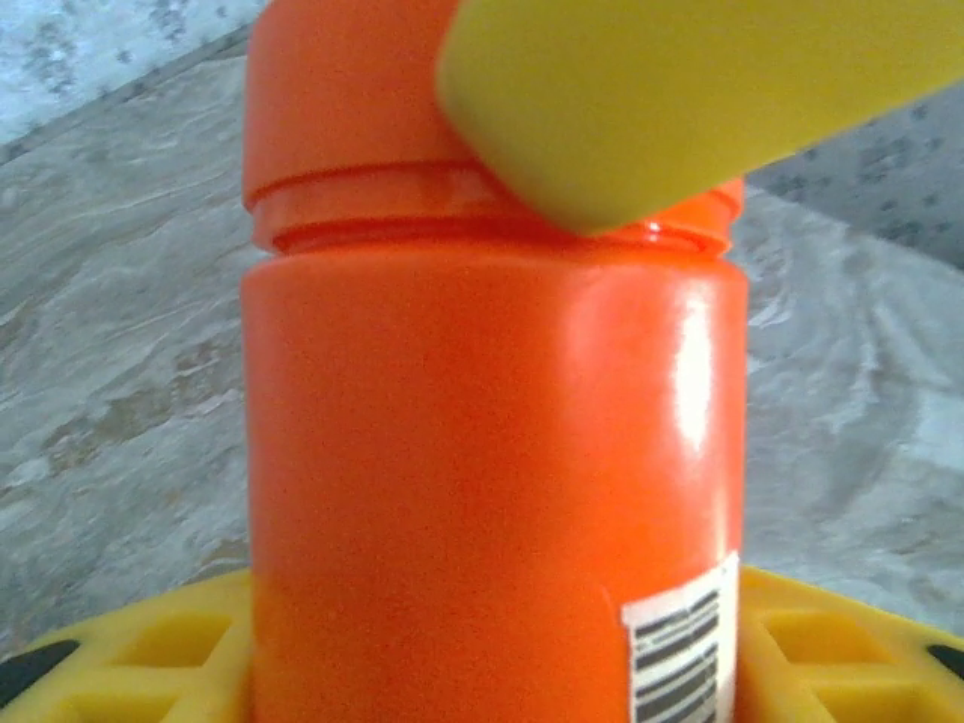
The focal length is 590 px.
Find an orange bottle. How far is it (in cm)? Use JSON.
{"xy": [497, 402], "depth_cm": 4.7}
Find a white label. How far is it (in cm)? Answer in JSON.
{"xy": [684, 625], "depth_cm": 5.3}
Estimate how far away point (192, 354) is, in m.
0.327
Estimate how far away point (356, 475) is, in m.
0.050
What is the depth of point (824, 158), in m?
0.566
